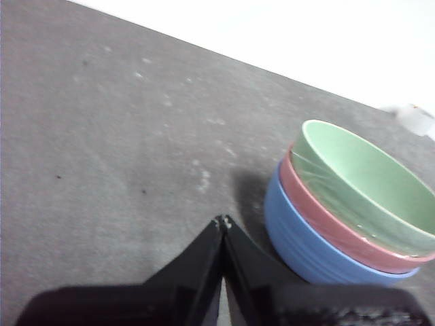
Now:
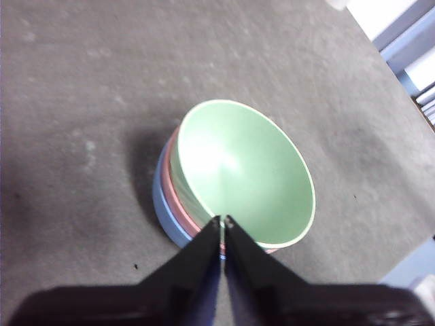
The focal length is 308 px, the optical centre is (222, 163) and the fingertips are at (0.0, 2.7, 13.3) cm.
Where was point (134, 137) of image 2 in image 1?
[242, 178]
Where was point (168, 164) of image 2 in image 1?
[290, 163]
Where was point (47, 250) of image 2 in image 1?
[161, 239]
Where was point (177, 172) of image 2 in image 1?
[308, 165]
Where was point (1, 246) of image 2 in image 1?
[124, 223]
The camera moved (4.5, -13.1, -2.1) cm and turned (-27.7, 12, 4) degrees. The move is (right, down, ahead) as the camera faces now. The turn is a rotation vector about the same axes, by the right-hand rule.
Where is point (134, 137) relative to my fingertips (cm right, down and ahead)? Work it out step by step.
In image 1: (242, 178)
Lens distortion: small
Corrected for the turn = (242, 178) rotated by (27.7, -12, -4) degrees = (170, 20)
Disparity in y = 20 − 137 = -117 px
Pixels from centre = 20 − 163 = -143 px
Depth = (focal length × move down − pixels from centre × move ahead) / disparity = (308 × (-13.1) − (-143) × (-2.1)) / (-117) = (-4034.8 − 300.3) / (-117) = -4335.1 / (-117) = 37.1 cm
Right of the camera = (x − centre x) × depth / focal length = (134 − 222) × 37.1 / 308 = -10.6 cm
Down from the camera = (y − centre y) × depth / focal length = (137 − 163) × 37.1 / 308 = -3.1 cm
From the fingertips = (right, down, depth) − fingertips = (-10.6, -3.1, 37.1) − (0.0, 2.7, 13.3) = (-10.6, -5.8, 23.8) cm
Between the fingers? no
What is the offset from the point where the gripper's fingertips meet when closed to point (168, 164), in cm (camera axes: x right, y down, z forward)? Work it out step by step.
In image 1: (290, 163)
Lens distortion: small
Corrected for the turn = (290, 163) rotated by (27.7, -12, -4) degrees = (222, 0)
Disparity in y = 0 − 164 = -164 px
Pixels from centre = 0 − 163 = -163 px
Depth = (focal length × move down − pixels from centre × move ahead) / disparity = (308 × (-13.1) − (-163) × (-2.1)) / (-164) = (-4034.8 − 342.3) / (-164) = -4377.1 / (-164) = 26.7 cm
Right of the camera = (x − centre x) × depth / focal length = (168 − 222) × 26.7 / 308 = -4.7 cm
Down from the camera = (y − centre y) × depth / focal length = (164 − 163) × 26.7 / 308 = 0.1 cm
From the fingertips = (right, down, depth) − fingertips = (-4.7, 0.1, 26.7) − (0.0, 2.7, 13.3) = (-4.7, -2.6, 13.4) cm
Between the fingers? no
